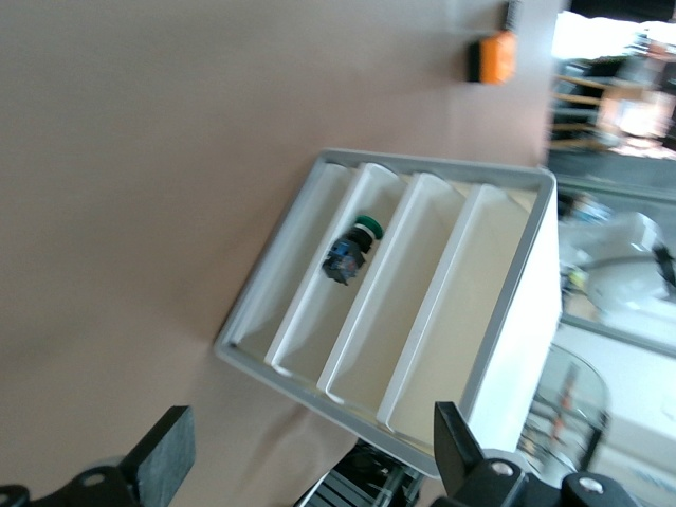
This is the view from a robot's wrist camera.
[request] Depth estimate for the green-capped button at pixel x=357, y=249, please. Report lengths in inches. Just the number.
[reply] 18.0
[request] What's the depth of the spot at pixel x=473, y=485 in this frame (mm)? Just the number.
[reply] 98
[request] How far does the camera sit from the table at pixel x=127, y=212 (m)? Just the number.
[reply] 0.364
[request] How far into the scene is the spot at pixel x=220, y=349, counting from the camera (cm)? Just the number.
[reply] 46.8
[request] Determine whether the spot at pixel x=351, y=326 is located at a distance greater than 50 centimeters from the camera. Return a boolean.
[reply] false
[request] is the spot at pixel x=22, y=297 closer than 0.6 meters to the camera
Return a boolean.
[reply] true
